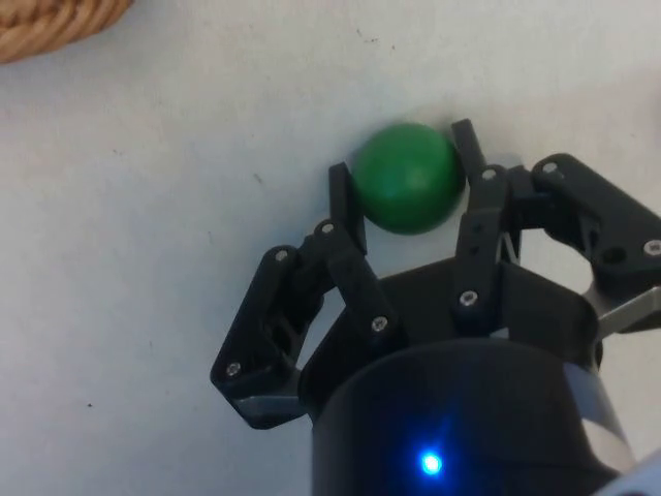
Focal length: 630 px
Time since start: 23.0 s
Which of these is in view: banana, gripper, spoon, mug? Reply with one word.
Gripper
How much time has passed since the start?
23.0 seconds
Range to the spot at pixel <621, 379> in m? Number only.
0.352
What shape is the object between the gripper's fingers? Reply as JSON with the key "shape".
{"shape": "round"}
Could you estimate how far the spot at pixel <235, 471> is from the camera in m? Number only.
0.381
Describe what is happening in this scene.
A black robotic gripper has its two fingers on either side of a green ball on a pale surface. A blue light glows on the gripper's body, and part of a woven, basket-like item shows in the top left corner.
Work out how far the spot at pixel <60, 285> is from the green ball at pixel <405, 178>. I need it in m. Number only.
0.172
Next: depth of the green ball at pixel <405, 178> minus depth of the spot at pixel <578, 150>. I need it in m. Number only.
-0.044
